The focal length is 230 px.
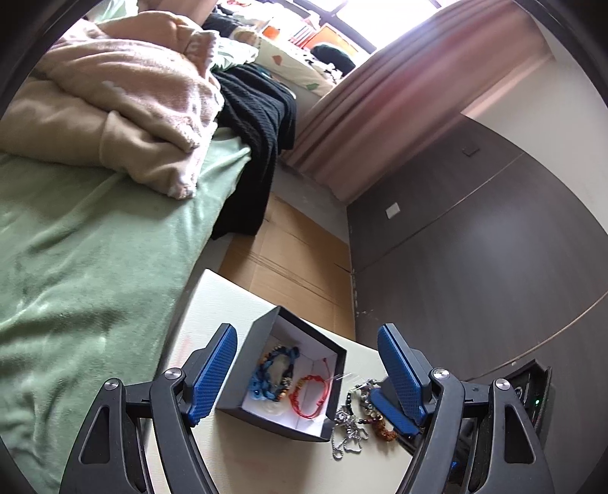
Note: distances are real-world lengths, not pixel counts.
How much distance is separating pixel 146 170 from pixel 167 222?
0.246ft

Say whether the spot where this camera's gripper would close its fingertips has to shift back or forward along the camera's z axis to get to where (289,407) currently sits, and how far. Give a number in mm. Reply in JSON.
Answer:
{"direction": "forward", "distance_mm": 99}

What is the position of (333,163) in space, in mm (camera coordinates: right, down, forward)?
(182, -659, 1427)

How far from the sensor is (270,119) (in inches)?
23.78

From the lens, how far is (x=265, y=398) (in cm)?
21.2

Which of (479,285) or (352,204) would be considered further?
(352,204)

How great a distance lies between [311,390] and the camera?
0.251 meters

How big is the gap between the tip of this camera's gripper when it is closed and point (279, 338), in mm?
151

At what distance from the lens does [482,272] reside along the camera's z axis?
0.675 m

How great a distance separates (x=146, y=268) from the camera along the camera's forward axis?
8.15 inches

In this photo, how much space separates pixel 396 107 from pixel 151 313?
1.505 m

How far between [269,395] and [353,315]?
977 mm

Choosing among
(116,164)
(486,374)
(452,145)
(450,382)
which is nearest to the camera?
(450,382)

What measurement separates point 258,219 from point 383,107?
1.023 meters

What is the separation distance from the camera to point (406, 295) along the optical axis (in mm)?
938

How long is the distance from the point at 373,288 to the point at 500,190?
31.04 inches

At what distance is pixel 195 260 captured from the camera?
275mm

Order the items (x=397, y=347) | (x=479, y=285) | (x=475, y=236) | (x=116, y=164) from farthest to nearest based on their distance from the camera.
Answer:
(x=475, y=236)
(x=479, y=285)
(x=116, y=164)
(x=397, y=347)

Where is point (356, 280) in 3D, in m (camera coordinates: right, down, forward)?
(0.275, 0.090, 1.261)

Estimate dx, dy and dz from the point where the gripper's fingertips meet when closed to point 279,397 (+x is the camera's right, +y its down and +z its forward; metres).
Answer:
(-0.027, 0.105, 0.086)

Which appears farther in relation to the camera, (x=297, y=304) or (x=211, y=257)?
(x=297, y=304)

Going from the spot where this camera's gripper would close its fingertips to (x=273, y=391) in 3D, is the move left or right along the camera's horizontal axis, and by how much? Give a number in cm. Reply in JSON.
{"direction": "left", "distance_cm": 3.4}

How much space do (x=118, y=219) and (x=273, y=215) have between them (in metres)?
0.960

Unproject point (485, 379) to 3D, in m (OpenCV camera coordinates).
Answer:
(0.551, 0.353, 0.492)

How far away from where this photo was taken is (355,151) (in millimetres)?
1354

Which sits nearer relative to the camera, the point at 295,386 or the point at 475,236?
the point at 295,386

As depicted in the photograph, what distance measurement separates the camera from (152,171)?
0.230 meters
